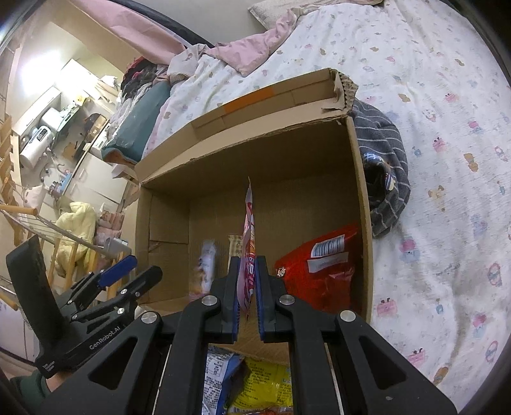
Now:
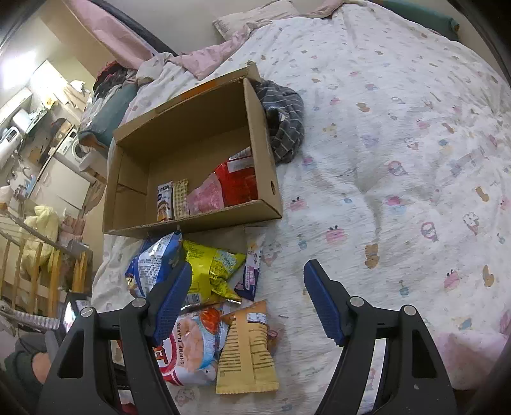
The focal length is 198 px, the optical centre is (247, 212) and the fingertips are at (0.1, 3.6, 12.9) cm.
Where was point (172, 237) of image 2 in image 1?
[232, 357]
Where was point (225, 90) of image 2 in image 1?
[312, 131]
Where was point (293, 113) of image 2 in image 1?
[400, 171]
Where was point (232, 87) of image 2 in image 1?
[323, 128]
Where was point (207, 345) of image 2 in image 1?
out of view
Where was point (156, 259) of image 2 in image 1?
[214, 384]
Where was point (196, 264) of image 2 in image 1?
[261, 390]
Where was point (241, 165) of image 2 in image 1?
[328, 262]
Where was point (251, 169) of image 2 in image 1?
[341, 266]
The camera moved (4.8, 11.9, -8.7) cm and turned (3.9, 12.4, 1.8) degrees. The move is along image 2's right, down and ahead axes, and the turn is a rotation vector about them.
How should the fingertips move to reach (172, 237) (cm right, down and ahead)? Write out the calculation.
In image 1: (232, 357)
Lens distortion: too large to triangulate
Depth ≈ 22.0 cm
Right of the camera ≈ -8.8 cm
Down from the camera ≈ 2.9 cm
Offset = (right, down, depth) - fingertips = (-8.8, 2.9, 22.0) - (0.1, 3.6, 12.9) = (-8.9, -0.7, 9.1) cm
Between the fingers? no
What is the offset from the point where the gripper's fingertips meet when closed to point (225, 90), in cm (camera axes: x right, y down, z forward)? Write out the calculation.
In image 1: (312, 131)
Lens distortion: too large to triangulate
Depth ≈ 24.0 cm
Right of the camera ≈ -3.1 cm
Down from the camera ≈ -17.3 cm
Offset = (right, down, depth) - fingertips = (-3.1, -17.3, 24.0) - (0.1, 3.6, 12.9) = (-3.2, -20.9, 11.1) cm
Between the fingers? no
